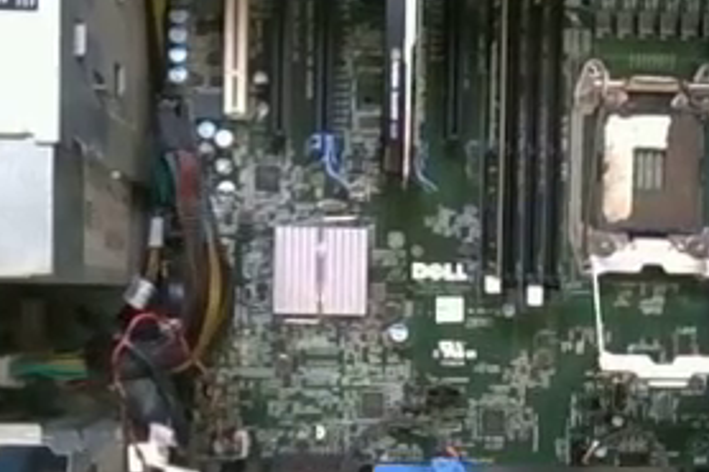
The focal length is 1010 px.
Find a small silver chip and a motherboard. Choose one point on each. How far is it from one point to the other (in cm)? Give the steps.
Small silver chip: at (320, 261), depth ≈ 48.3 cm
Motherboard: at (467, 85), depth ≈ 48.3 cm
Gap across the image ≈ 11.0 cm
Depth gap = 48.3 − 48.3 = 0.0 cm
Distance = √(gap across the image² + depth gap²) = √(11.0² + 0.0²) = 11.0 cm
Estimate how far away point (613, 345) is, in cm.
49.7
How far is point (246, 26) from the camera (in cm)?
46.8
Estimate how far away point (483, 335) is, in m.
0.494
